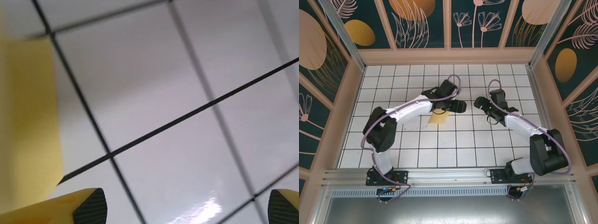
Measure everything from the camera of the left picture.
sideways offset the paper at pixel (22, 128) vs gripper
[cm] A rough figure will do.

left: 11 cm

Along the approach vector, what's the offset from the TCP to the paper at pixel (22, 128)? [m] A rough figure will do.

0.07 m

